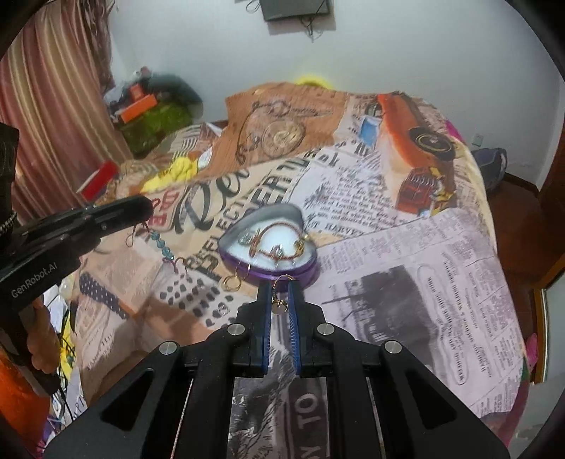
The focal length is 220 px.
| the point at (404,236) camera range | 0.225 m. |
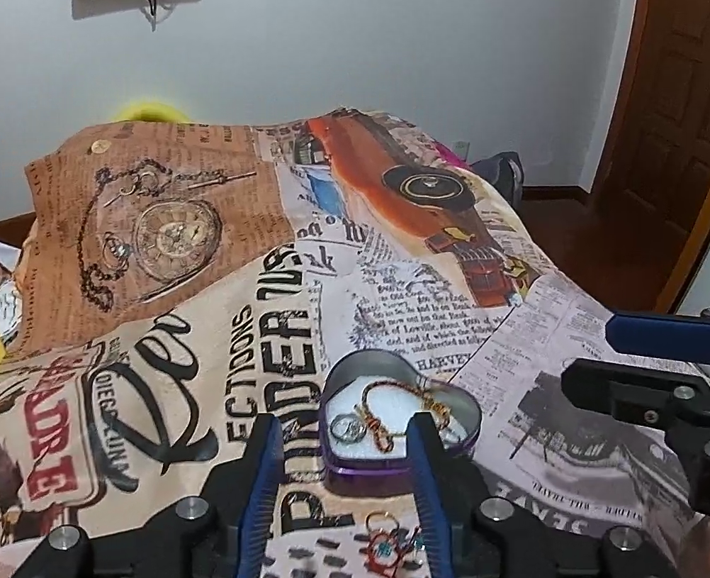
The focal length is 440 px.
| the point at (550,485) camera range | 0.232 m. |
